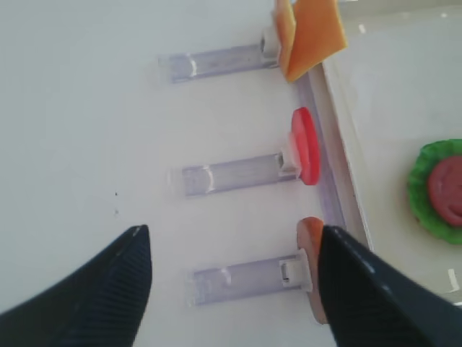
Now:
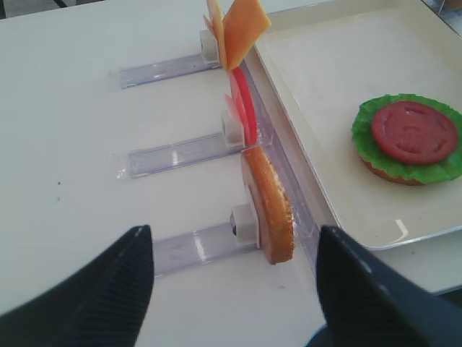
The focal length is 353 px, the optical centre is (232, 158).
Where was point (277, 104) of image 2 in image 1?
[334, 126]
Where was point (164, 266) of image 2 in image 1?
[216, 294]
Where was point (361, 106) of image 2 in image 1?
[422, 149]
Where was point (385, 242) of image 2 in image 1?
hidden
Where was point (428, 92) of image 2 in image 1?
out of view
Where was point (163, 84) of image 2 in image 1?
[216, 82]
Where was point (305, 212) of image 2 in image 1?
hidden
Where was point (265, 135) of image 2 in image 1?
hidden
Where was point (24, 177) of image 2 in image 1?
[81, 181]
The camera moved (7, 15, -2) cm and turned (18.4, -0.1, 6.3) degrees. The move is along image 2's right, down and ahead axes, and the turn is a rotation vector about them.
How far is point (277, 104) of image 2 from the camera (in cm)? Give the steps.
Match in image 1: (334, 126)
Lens distortion: small
Corrected for the turn = (334, 126) rotated by (-18.4, 0.1, -6.3) degrees = (339, 229)
Shift in y = 229 - 104 = 125 px
Pixels from centre = 229 - 158 = 71 px
Depth = (focal length * move down - pixels from centre * move ahead) / shift = (353 * 15 - 71 * (-2)) / 125 = (5295 - (-142)) / 125 = 5437 / 125 = 43.5 cm
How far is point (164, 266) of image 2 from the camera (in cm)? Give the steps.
Match in image 1: (216, 294)
Lens distortion: small
Corrected for the turn = (216, 294) rotated by (-18.4, 0.1, -6.3) degrees = (239, 450)
Shift in y = 450 - 266 = 184 px
Pixels from centre = 450 - 158 = 292 px
Depth = (focal length * move down - pixels from centre * move ahead) / shift = (353 * 15 - 292 * (-2)) / 184 = (5295 - (-584)) / 184 = 5879 / 184 = 32.0 cm
